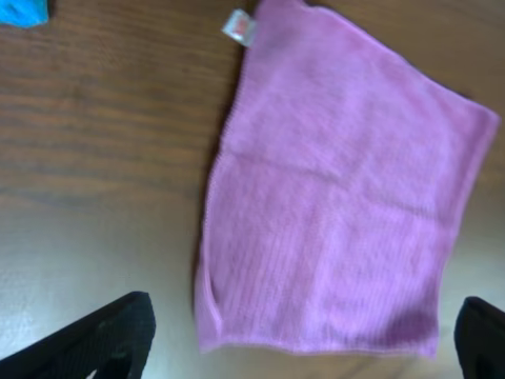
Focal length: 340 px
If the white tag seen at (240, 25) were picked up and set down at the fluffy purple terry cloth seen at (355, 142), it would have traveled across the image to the right.
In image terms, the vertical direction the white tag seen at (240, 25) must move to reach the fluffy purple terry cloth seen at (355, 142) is down.
